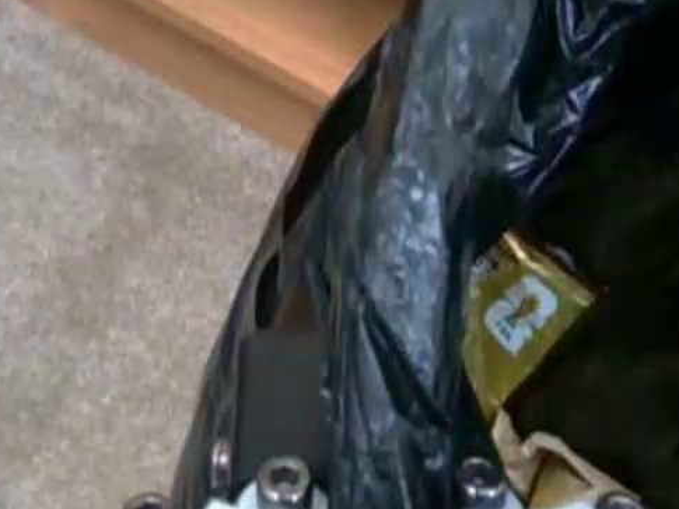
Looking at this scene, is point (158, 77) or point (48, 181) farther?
point (158, 77)

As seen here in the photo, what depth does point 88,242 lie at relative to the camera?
508 millimetres

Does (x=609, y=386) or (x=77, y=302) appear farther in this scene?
(x=77, y=302)

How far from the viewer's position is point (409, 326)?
103mm

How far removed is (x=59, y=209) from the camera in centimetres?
51.7

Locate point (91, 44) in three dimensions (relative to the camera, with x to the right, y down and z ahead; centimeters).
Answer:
(-22.9, -14.6, 62.5)

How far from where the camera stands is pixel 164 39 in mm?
603

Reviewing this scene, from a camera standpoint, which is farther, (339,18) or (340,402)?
(339,18)

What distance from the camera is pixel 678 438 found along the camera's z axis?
0.849ft

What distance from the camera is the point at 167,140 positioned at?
1.924ft

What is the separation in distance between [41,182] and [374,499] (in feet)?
1.630

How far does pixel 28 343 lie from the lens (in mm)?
450

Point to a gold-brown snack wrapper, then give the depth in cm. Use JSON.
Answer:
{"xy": [520, 313], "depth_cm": 27.4}

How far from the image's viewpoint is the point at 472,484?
0.101 metres

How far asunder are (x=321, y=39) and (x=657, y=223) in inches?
15.95

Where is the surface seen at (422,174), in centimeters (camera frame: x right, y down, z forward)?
(1.2, -0.9, 10.7)

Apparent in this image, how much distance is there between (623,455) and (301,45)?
0.399 m

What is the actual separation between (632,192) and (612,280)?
0.037m
